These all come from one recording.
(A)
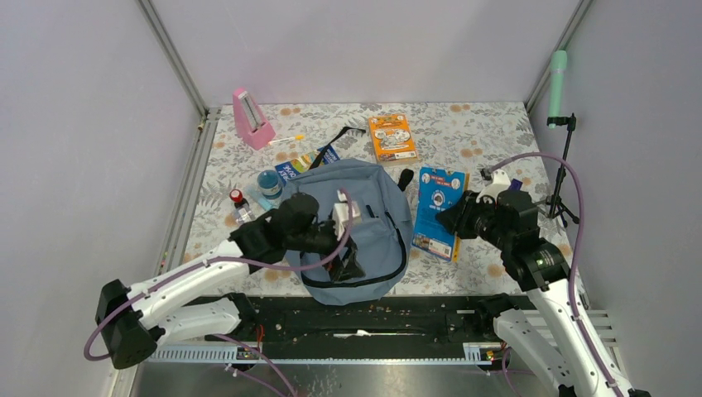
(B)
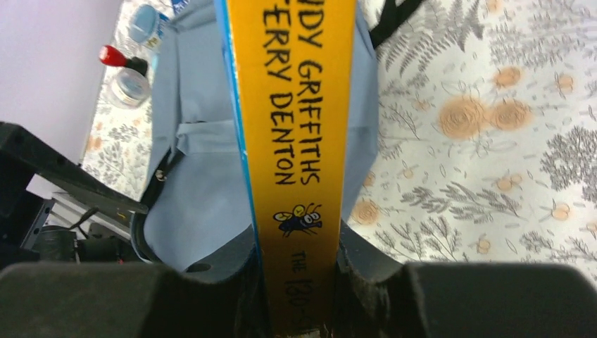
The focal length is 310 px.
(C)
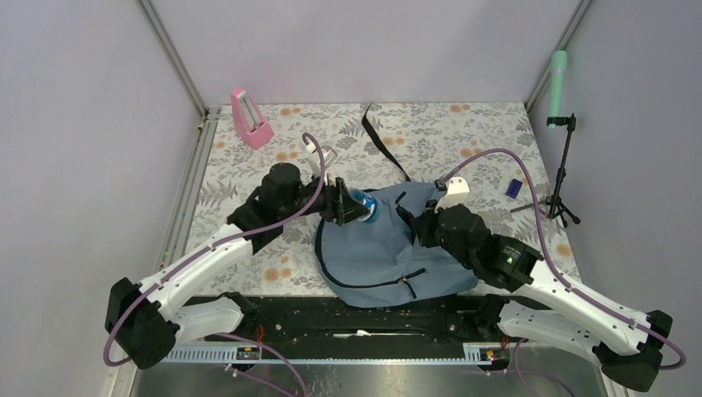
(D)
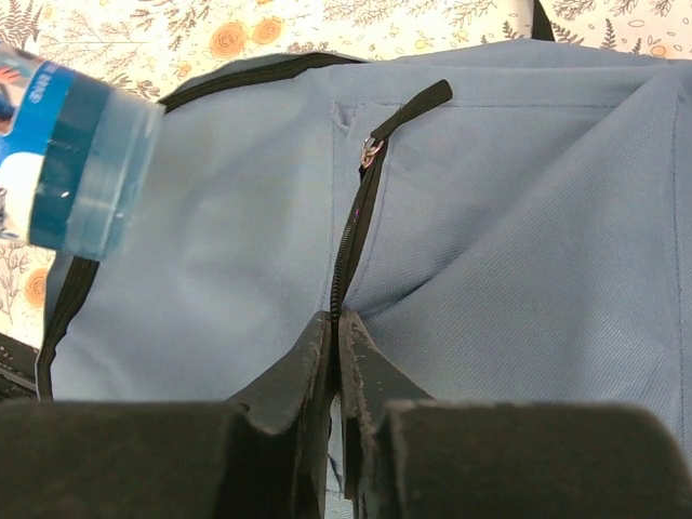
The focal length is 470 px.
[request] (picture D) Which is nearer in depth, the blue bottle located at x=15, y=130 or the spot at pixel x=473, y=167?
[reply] The blue bottle located at x=15, y=130
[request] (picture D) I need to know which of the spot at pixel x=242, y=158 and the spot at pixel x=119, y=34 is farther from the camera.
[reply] The spot at pixel x=119, y=34
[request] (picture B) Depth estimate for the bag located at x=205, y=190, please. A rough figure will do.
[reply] 42 cm
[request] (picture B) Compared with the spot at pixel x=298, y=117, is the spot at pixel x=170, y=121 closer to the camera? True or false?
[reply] False
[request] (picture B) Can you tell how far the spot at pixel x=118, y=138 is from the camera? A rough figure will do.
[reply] 62 cm
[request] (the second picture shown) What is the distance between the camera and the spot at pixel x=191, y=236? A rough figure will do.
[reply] 37 cm
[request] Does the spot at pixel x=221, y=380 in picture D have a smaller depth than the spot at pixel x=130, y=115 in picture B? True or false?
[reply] True
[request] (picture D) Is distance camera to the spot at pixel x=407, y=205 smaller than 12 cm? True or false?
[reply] False
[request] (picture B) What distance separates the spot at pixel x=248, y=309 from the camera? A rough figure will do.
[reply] 7 cm
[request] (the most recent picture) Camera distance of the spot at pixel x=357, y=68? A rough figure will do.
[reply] 28 cm
